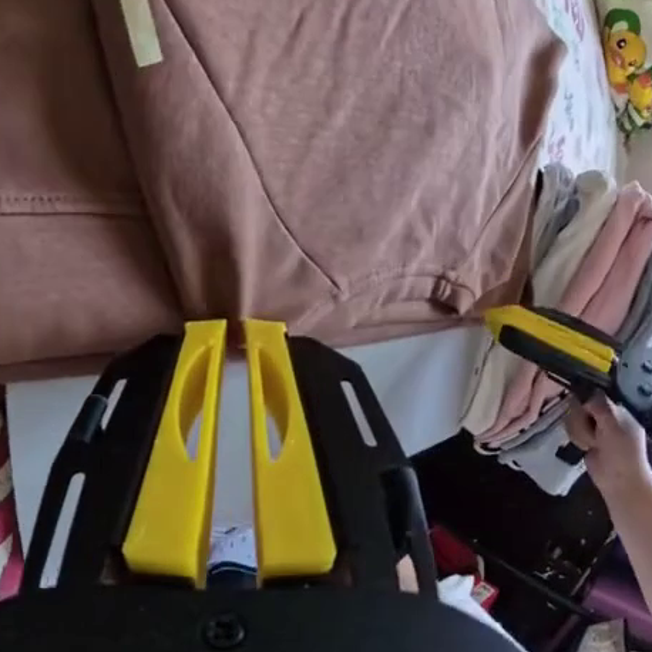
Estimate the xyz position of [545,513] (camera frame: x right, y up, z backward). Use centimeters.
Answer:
(58.0, -46.3, -89.8)

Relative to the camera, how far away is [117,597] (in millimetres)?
45

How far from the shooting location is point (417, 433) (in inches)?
13.83

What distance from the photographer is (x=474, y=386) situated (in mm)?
397

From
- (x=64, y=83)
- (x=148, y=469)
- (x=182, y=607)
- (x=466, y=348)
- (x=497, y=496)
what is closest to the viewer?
(x=182, y=607)

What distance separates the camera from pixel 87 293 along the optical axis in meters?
0.12

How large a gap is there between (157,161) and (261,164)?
0.04 metres

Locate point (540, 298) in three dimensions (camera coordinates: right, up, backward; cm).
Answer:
(22.5, 2.7, -39.4)

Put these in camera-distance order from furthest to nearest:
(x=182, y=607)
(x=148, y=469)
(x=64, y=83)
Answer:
(x=64, y=83) → (x=148, y=469) → (x=182, y=607)

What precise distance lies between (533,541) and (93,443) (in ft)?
3.79

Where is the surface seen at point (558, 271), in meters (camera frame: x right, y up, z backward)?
(0.241, 0.053, -0.380)

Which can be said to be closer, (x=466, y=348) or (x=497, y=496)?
(x=466, y=348)

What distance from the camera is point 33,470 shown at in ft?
0.41

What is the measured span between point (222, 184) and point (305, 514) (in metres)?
0.11

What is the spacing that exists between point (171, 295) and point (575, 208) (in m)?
0.40

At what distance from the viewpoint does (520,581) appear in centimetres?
85.7

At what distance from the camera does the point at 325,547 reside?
0.211ft

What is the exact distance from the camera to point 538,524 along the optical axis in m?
0.90

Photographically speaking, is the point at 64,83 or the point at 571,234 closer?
the point at 64,83

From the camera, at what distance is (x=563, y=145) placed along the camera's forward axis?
0.49 meters

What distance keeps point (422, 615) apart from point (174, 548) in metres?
0.04

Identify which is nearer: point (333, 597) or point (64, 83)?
point (333, 597)

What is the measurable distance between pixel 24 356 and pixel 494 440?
447 millimetres
